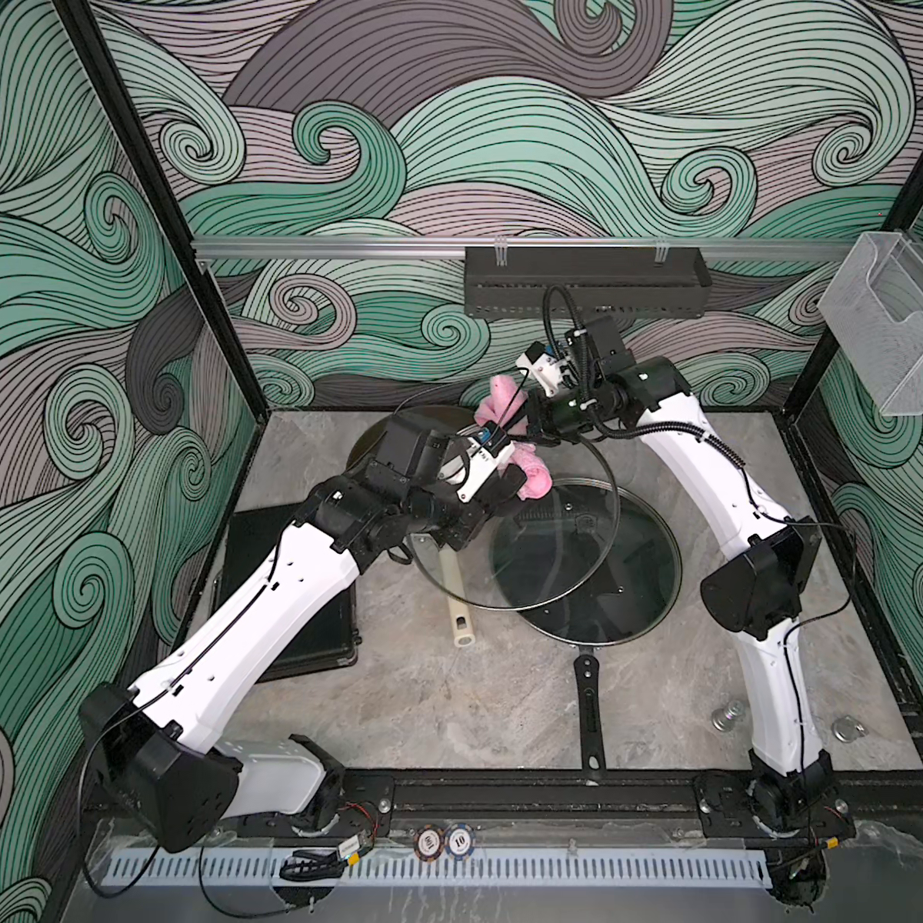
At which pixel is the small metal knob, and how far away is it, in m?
(722, 719), 0.804 m
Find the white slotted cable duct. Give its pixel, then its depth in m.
(121, 870), 0.711 m
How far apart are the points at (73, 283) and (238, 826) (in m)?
0.746
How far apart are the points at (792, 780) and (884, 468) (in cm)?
60.8
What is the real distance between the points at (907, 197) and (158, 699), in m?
1.179
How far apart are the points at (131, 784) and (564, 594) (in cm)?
46.8
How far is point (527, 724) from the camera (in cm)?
82.2
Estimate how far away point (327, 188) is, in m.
0.919
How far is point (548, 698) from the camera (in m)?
0.847
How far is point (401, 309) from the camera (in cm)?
109.1
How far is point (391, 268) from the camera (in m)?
1.028
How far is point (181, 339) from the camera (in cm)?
99.0
